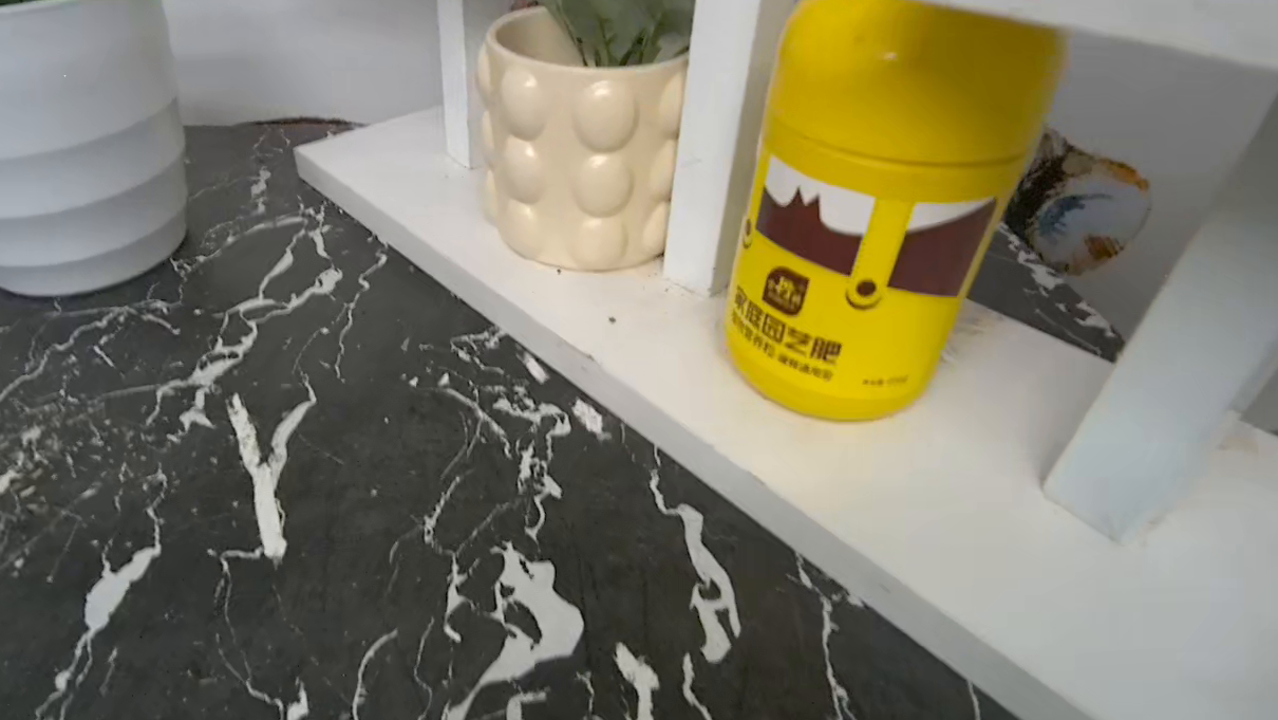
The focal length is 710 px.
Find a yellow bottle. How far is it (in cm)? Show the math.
Position in the image: (870, 195)
Endpoints: (761, 162), (983, 242)
Size in the image = sqrt((983 - 761)^2 + (242 - 162)^2) = 236 px
True size: about 6.4 cm
Depth = focal length * true size / size in the image = 710 * 6.4 / 236 = 19.3 cm
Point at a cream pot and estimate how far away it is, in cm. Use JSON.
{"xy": [575, 162], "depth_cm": 28.4}
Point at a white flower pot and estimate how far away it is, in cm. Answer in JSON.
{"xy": [37, 150], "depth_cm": 27.7}
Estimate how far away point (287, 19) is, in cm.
48.0
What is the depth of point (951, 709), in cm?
18.8
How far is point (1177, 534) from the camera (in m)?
0.213
